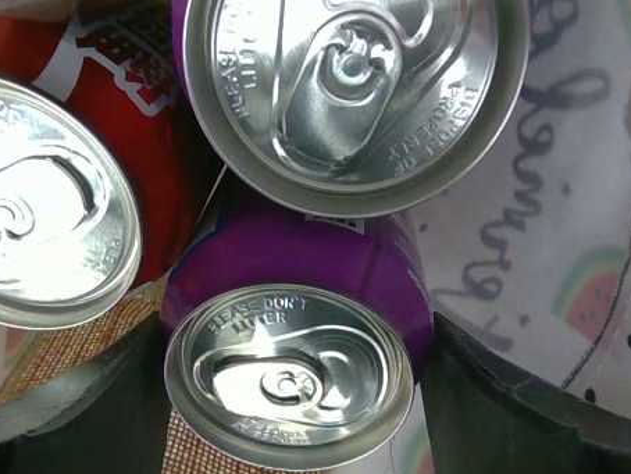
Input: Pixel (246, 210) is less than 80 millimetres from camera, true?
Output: Nope.
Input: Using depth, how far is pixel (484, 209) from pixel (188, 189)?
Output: 75 millimetres.
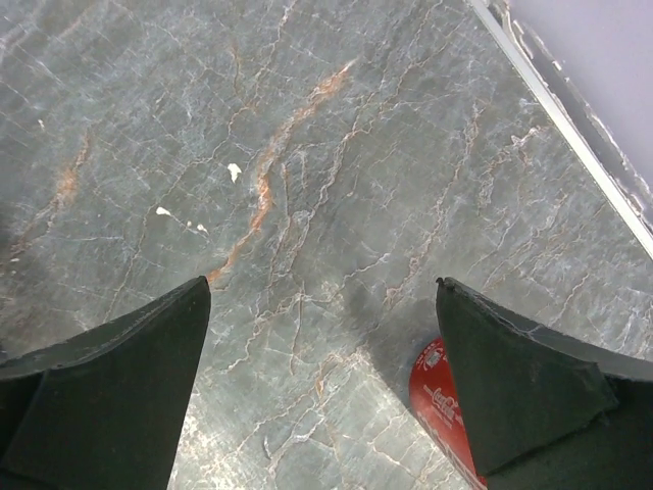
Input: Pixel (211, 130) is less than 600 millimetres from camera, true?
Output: Yep.
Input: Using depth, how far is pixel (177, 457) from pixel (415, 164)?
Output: 221 millimetres.
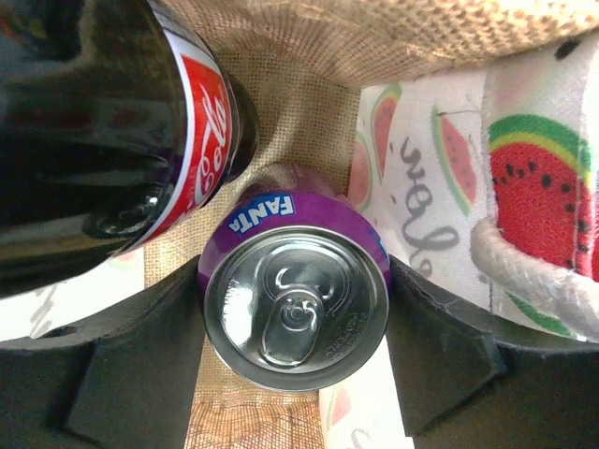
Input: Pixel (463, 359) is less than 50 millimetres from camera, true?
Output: Nope.
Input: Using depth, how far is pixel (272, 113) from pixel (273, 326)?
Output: 129 millimetres.
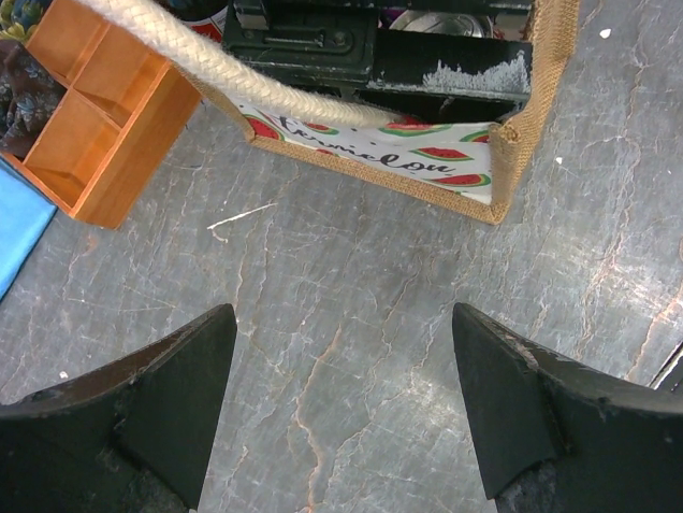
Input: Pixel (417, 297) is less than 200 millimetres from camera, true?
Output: Nope.
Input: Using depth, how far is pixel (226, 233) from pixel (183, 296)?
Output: 67 millimetres.
